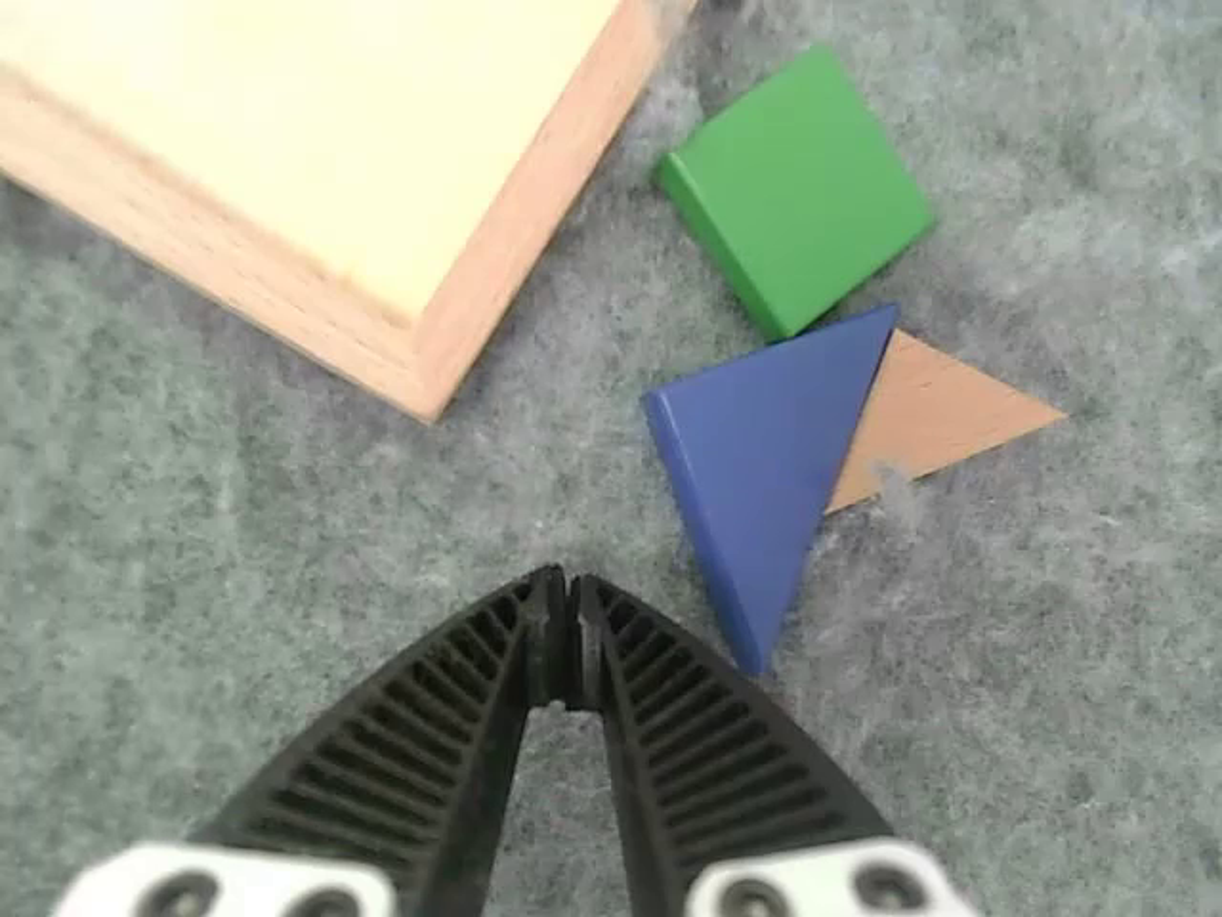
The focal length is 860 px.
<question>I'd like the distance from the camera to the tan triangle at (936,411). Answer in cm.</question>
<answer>14.7 cm</answer>
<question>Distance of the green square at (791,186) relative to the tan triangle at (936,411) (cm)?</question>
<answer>4.5 cm</answer>
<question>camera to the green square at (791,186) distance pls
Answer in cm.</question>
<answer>14.2 cm</answer>
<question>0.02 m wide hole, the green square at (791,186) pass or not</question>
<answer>No</answer>
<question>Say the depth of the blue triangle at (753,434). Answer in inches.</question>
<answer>5.4 in</answer>
